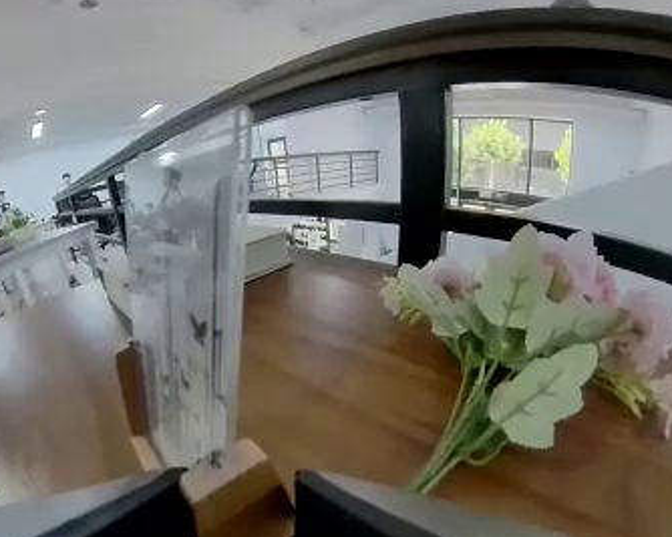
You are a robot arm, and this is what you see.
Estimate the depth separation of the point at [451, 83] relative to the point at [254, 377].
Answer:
The point at [451, 83] is 14.8cm farther back.
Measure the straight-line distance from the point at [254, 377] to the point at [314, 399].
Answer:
Somewhere around 4.6cm.
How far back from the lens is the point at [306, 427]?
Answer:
It's roughly 14.6cm from the lens.
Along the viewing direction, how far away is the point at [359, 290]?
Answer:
Maybe 31.3cm.
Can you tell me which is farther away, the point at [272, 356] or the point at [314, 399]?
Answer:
The point at [272, 356].
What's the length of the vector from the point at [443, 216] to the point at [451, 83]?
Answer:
Somewhere around 15.3cm.
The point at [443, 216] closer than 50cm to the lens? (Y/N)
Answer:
Y
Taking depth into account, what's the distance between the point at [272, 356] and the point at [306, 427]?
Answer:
The distance is about 7.1cm.
